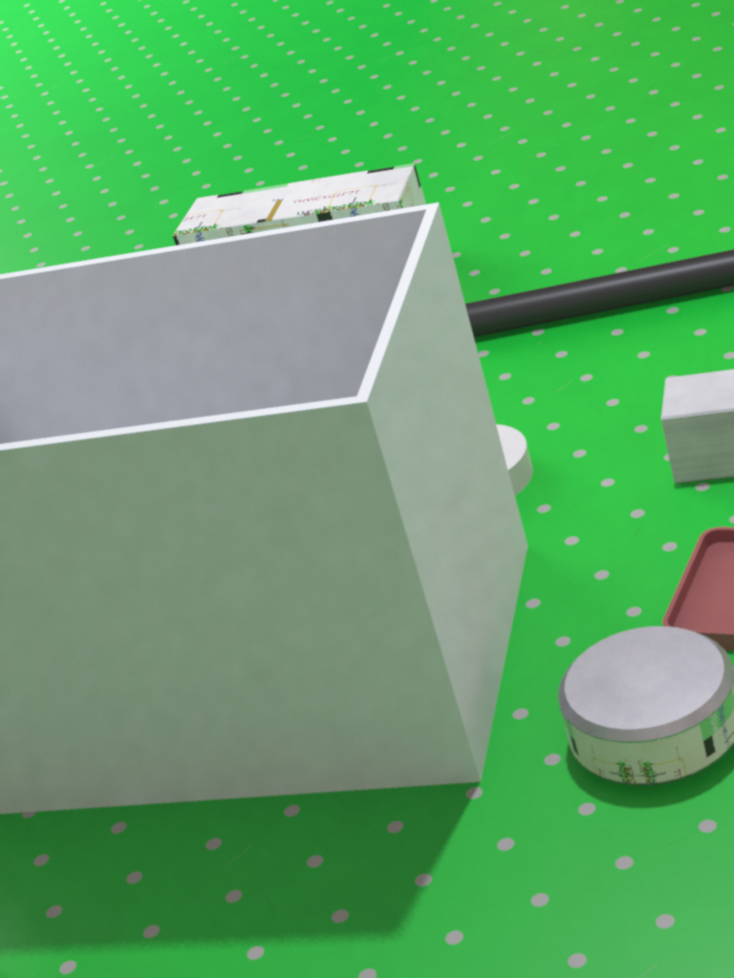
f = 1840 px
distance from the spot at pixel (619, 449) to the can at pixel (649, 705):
293 mm.
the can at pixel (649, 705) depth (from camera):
863 mm.
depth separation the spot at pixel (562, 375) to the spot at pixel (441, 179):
342 mm.
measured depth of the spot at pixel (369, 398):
796 mm.
